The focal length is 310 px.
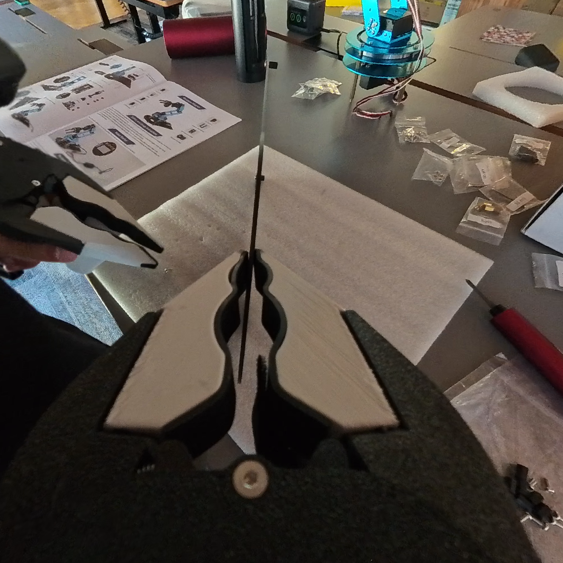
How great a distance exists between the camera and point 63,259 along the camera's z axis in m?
0.247

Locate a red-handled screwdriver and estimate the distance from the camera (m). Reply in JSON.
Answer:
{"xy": [551, 365], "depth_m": 0.243}

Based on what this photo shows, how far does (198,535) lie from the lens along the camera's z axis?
44mm

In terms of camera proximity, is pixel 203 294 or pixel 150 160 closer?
pixel 203 294

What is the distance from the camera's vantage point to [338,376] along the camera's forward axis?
76mm

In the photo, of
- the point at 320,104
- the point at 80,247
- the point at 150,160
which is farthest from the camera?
the point at 320,104

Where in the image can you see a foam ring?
(536, 101)

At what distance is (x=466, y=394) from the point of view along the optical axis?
0.794ft

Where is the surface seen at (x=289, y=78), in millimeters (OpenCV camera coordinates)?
(12, -364, 558)

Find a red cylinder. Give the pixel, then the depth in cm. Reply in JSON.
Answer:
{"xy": [197, 36], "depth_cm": 58.5}

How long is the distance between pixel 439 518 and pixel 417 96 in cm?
60.2

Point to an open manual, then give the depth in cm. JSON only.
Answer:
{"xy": [110, 113], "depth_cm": 48.7}

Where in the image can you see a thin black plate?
[261,140]

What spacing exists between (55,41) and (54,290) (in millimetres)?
1596

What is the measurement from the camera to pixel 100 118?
478 mm

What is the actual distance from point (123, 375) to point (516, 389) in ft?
0.923

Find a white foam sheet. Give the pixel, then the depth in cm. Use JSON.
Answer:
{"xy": [343, 235], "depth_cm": 33.4}

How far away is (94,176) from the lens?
0.394 metres

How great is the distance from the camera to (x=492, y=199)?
14.49 inches

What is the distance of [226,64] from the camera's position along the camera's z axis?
23.54 inches

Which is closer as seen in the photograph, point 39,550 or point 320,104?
point 39,550

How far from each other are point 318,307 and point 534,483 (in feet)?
0.730

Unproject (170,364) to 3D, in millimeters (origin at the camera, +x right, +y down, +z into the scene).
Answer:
(-29, 21, 75)
